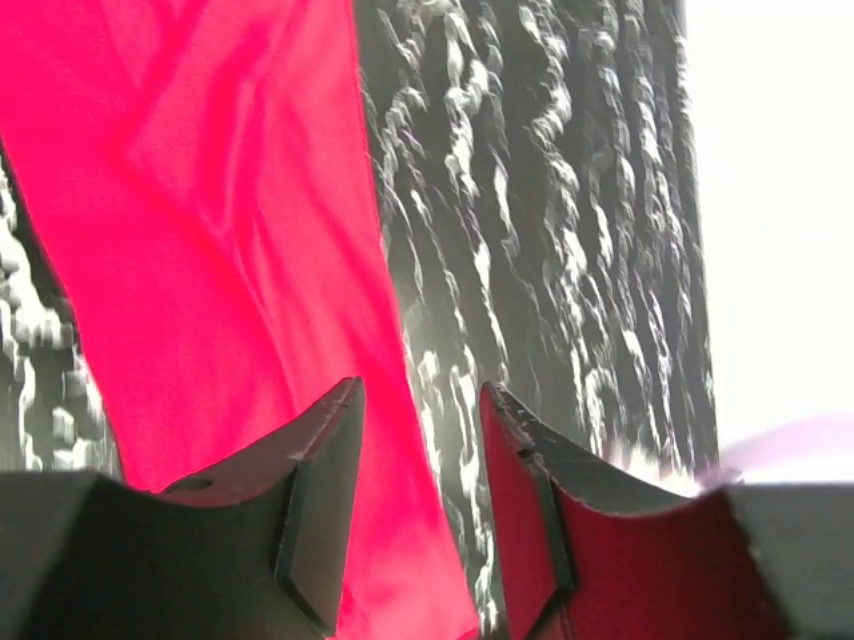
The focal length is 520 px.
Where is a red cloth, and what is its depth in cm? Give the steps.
Pixel: (182, 134)
Edge pixels: (86, 349), (391, 288)
Apparent span = √((391 - 86)² + (349 - 288)²) = 311 px
Physical span ≈ 19.8 cm
Distance = focal length × physical span / apparent span = 520 × 19.8 / 311 = 33.1 cm
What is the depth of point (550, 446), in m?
0.095
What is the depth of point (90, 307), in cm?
28.3
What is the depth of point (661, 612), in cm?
4.2
